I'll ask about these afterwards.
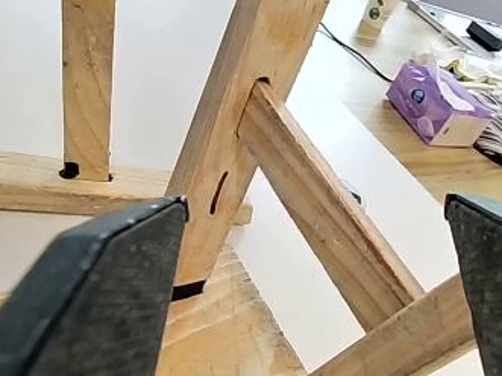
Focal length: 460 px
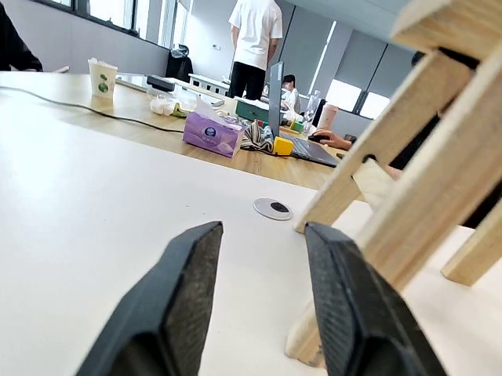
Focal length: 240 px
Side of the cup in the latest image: left.
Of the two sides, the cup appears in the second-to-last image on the right.
